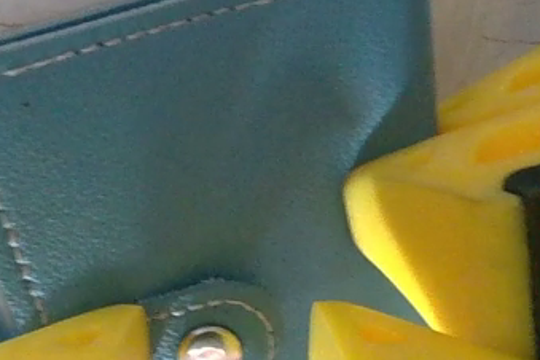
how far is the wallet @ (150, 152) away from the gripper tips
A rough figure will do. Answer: approximately 3cm
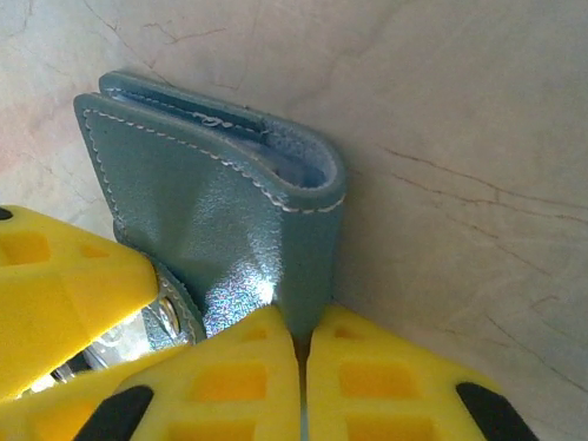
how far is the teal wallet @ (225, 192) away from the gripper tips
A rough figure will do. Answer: approximately 3cm
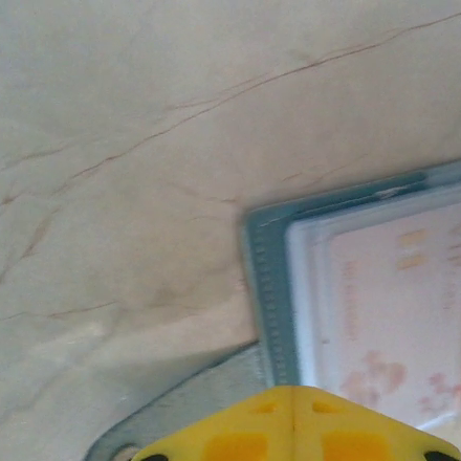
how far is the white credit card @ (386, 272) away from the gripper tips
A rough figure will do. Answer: approximately 5cm
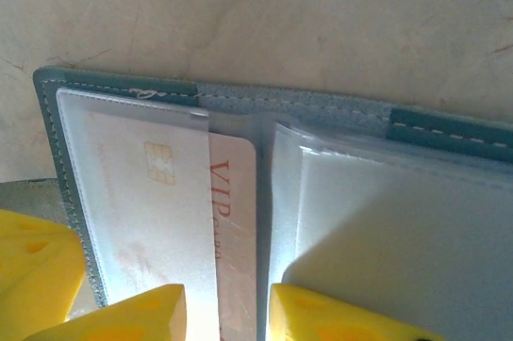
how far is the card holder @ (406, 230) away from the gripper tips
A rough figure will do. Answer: approximately 5cm
